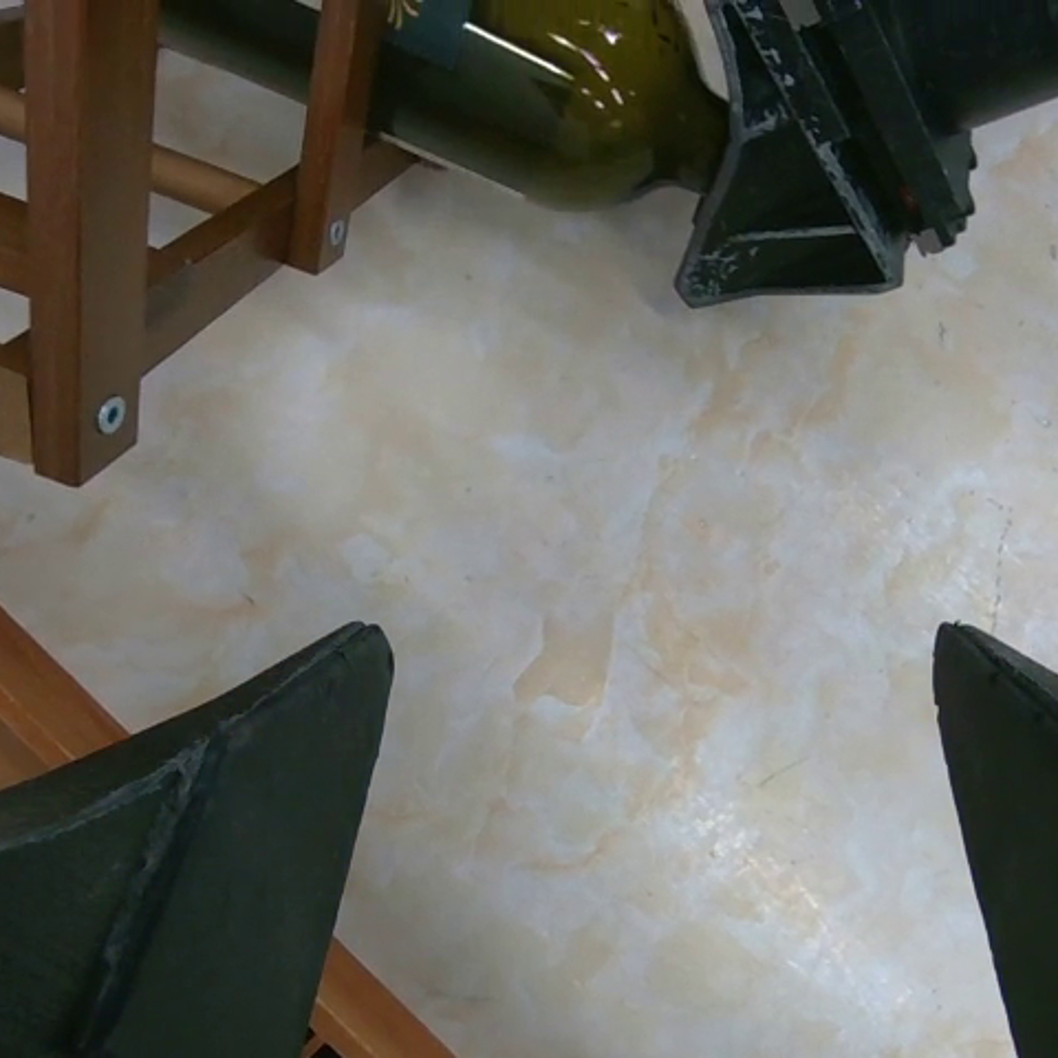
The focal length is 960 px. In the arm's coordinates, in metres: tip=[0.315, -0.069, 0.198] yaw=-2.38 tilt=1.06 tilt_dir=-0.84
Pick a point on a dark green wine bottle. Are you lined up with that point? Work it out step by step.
Dark green wine bottle: at (560, 104)
Where the gripper would land if it went straight down: (629, 685)
Offset right in the picture ≈ -0.022 m
Offset up in the picture ≈ 0.154 m
Picture right, in the arm's axes = (cos(yaw), sin(yaw)) = (cos(-2.38), sin(-2.38)) = (-0.724, -0.690)
Picture up, in the arm's axes = (-sin(yaw), cos(yaw)) = (0.690, -0.724)
Move = offset right × picture right + offset up × picture up = -0.022 × (-0.724, -0.690) + 0.154 × (0.690, -0.724) = (0.122, -0.096) m
Target = tip + move = (0.315, -0.069) + (0.122, -0.096) = (0.437, -0.165) m
Length of the move = √(0.122² + (-0.096)²) = 0.155 m
Lined up (within 0.02 m)? 0.155 ≥ 0.02, so no
